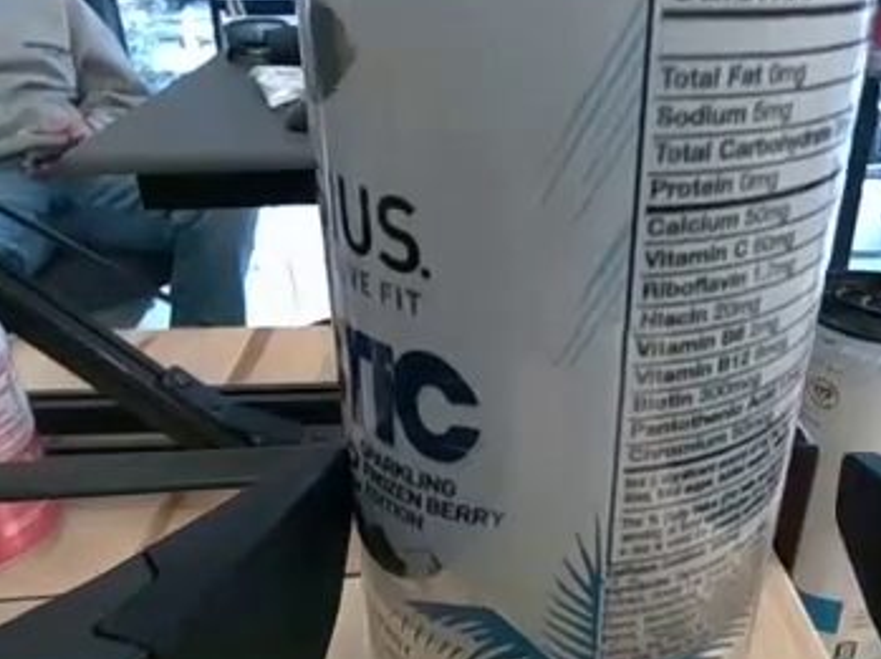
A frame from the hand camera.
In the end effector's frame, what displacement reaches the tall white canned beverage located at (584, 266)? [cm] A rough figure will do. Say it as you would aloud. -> left by one centimetre / up by four centimetres / back by three centimetres
